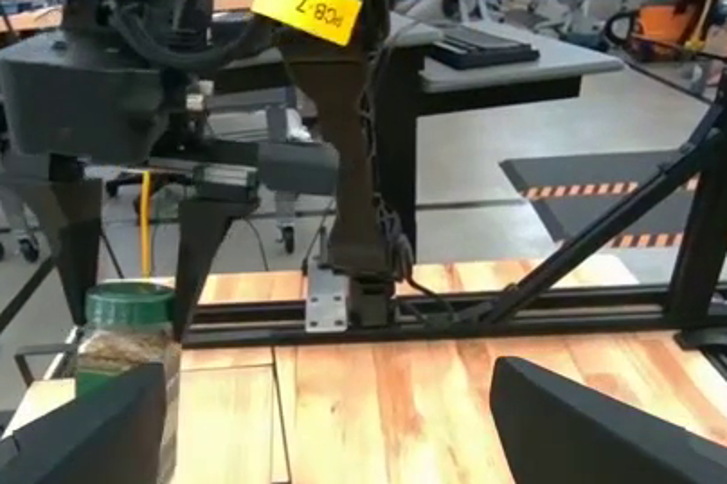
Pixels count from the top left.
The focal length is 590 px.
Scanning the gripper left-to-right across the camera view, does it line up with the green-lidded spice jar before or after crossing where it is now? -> before
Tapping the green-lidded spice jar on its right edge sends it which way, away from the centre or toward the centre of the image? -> away from the centre
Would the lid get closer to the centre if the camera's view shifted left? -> yes
